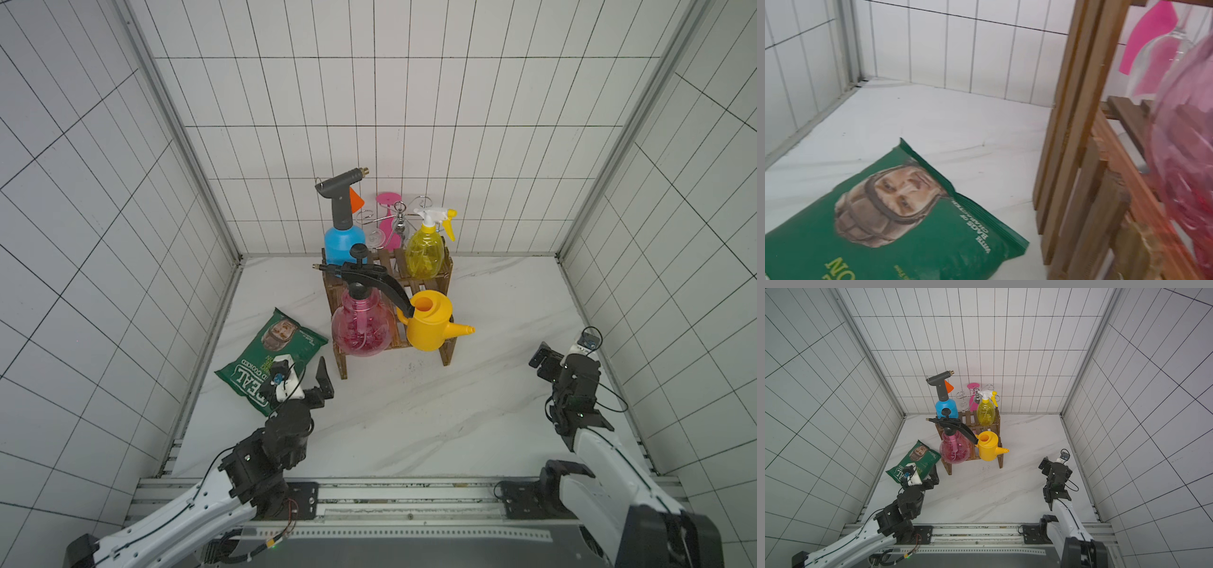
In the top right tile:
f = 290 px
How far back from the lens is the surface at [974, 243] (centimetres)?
Roughly 25.3 centimetres

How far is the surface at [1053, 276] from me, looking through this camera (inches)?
Roughly 10.7 inches

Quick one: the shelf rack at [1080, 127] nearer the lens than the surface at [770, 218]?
Yes

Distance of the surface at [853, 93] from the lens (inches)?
Roughly 21.5 inches

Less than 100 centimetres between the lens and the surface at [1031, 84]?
Yes

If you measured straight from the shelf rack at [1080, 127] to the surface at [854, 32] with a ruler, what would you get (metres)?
Roughly 0.524 metres

